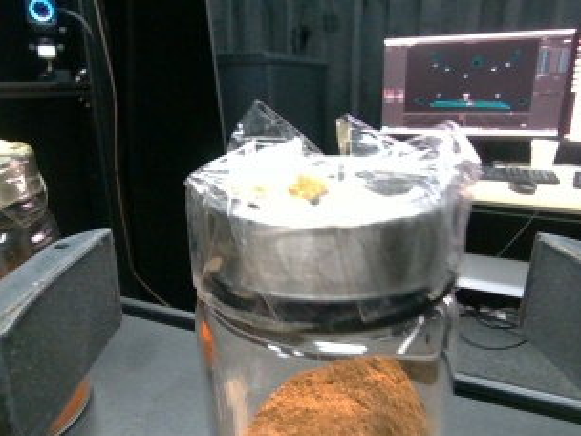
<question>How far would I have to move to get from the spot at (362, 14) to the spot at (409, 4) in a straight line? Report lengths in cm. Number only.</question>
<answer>22.2</answer>
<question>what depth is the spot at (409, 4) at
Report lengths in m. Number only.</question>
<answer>1.894</answer>
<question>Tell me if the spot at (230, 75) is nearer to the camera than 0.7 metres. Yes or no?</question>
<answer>no</answer>
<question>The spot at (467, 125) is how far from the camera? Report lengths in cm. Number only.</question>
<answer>173.7</answer>
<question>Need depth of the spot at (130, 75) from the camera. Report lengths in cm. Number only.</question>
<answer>125.2</answer>
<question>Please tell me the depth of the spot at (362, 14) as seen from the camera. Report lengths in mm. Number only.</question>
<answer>1987</answer>
